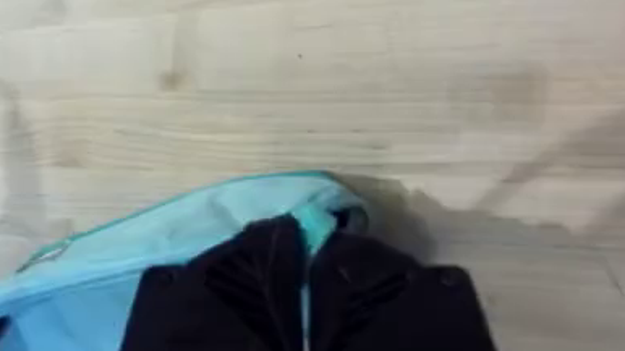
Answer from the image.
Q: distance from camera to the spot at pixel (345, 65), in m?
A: About 0.302 m from the camera.
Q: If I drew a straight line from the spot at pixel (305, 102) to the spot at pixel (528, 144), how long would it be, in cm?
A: Approximately 11.2 cm.
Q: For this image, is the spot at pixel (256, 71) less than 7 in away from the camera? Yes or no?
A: No
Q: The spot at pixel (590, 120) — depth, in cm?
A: Roughly 25.8 cm from the viewpoint.
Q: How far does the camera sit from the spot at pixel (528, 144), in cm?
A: Roughly 26.8 cm from the viewpoint.
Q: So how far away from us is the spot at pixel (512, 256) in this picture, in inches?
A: Estimated at 10.6 in.
